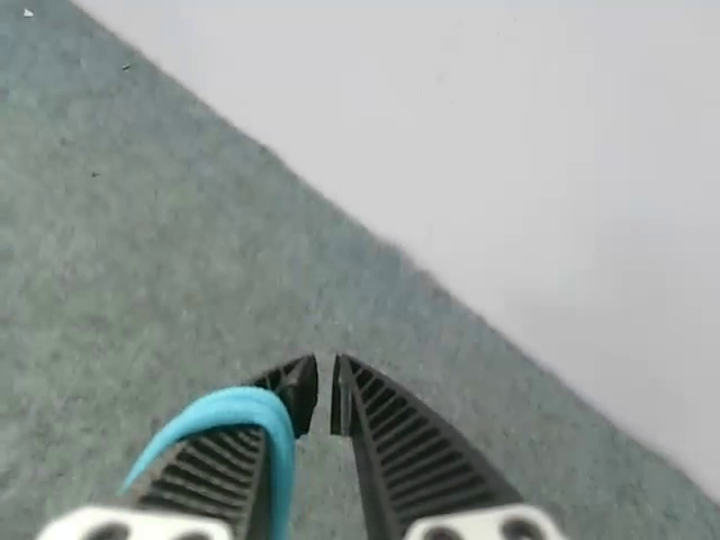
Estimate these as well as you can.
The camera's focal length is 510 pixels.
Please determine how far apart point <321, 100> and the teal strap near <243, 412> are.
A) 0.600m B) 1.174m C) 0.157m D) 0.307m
D
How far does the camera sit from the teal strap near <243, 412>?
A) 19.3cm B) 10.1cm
B
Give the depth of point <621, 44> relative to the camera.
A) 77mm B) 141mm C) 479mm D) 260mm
D
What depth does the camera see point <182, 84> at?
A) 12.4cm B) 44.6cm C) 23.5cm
B
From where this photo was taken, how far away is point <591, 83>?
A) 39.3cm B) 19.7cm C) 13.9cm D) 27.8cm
D
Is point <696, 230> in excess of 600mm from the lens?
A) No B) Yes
A
